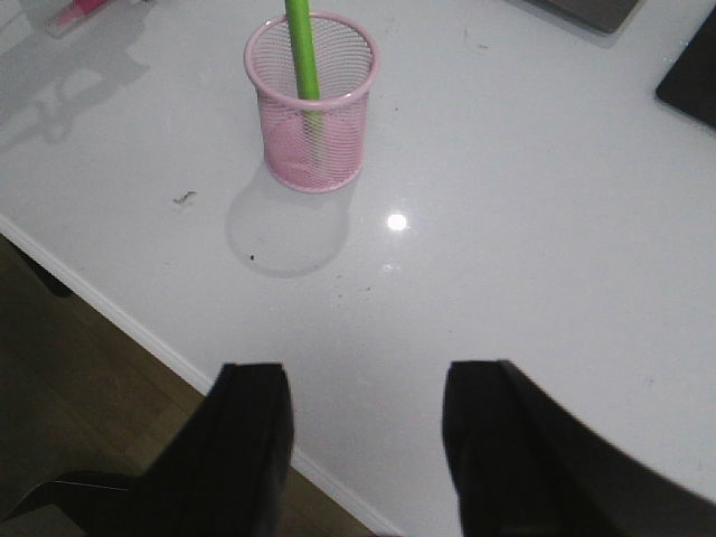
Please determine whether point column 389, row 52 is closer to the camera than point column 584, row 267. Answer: no
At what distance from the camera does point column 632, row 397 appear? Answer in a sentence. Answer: It's 36.8 cm away.
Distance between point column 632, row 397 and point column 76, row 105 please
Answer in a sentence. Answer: The distance is about 48.0 cm.
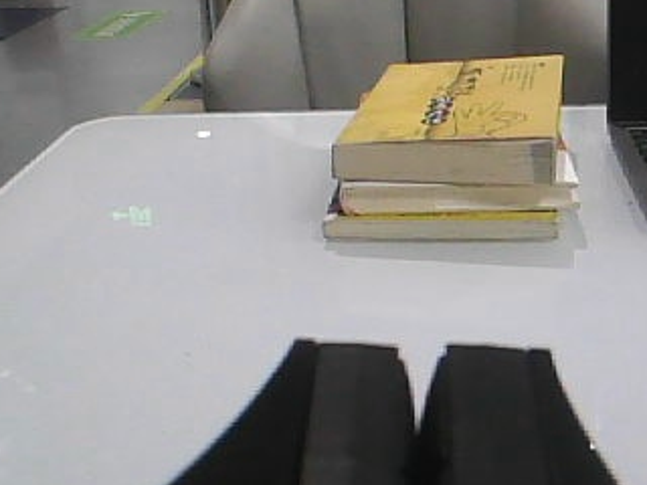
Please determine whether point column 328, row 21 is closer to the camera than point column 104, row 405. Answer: no
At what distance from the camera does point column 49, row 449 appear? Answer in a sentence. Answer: It's 46.7 cm away.
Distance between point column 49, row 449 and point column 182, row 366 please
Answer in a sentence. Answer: The distance is about 8.0 cm.
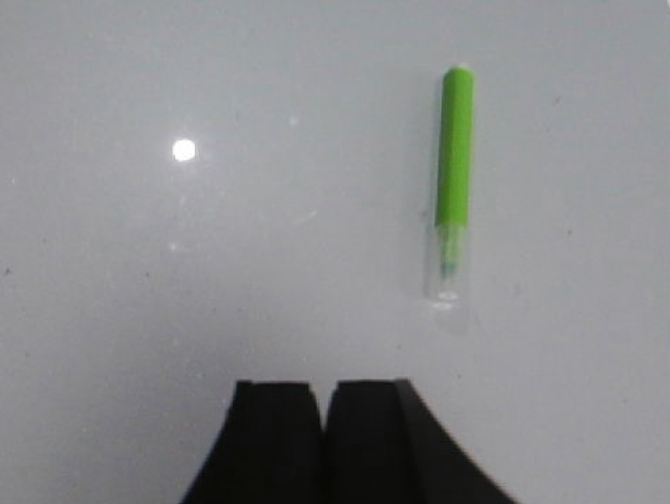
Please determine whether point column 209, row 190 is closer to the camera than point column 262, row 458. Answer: no
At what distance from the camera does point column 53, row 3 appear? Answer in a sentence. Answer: It's 38.9 cm away.
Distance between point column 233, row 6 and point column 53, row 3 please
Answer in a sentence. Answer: The distance is about 10.2 cm.
